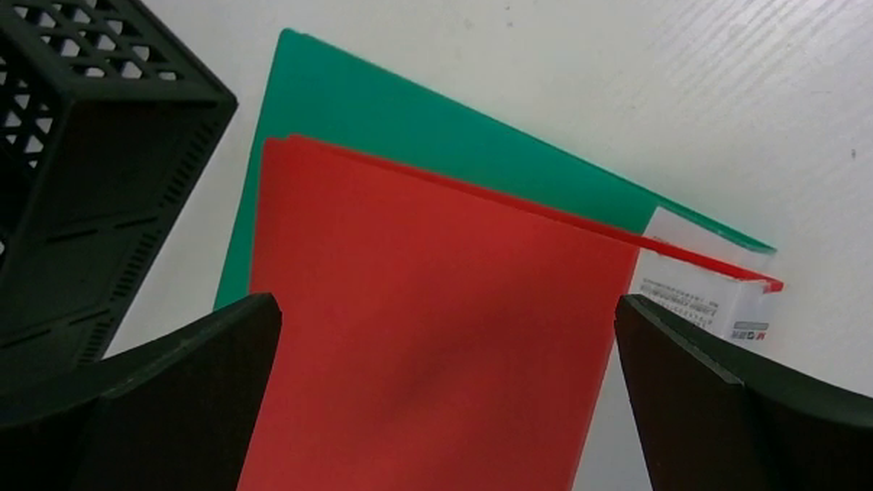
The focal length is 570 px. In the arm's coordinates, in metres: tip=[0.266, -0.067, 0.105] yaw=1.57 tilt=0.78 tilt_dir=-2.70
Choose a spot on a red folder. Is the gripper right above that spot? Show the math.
Red folder: pixel (449, 304)
Going straight down, the gripper lands at: (537, 245)
Offset right in the picture ≈ -0.041 m
Offset up in the picture ≈ -0.031 m
Picture right, in the arm's axes = (cos(yaw), sin(yaw)) = (cos(1.57), sin(1.57)) = (0.001, 1.000)
Picture up, in the arm's axes = (-sin(yaw), cos(yaw)) = (-1.000, 0.001)
Move = offset right × picture right + offset up × picture up = -0.041 × (0.001, 1.000) + (-0.031) × (-1.000, 0.001) = (0.031, -0.041) m
Target = tip + move = (0.266, -0.067) + (0.031, -0.041) = (0.297, -0.108) m
Length of the move = √(0.031² + (-0.041)²) = 0.051 m
Lined up (within 0.02 m)? 0.051 ≥ 0.02, so no
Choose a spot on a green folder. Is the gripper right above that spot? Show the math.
Green folder: pixel (333, 97)
Going straight down, the gripper lands at: (537, 245)
Offset right in the picture ≈ -0.108 m
Offset up in the picture ≈ 0.061 m
Picture right, in the arm's axes = (cos(yaw), sin(yaw)) = (cos(1.57), sin(1.57)) = (0.001, 1.000)
Picture up, in the arm's axes = (-sin(yaw), cos(yaw)) = (-1.000, 0.001)
Move = offset right × picture right + offset up × picture up = -0.108 × (0.001, 1.000) + 0.061 × (-1.000, 0.001) = (-0.061, -0.108) m
Target = tip + move = (0.266, -0.067) + (-0.061, -0.108) = (0.205, -0.175) m
Length of the move = √((-0.061)² + (-0.108)²) = 0.124 m
Lined up (within 0.02 m)? 0.124 ≥ 0.02, so no
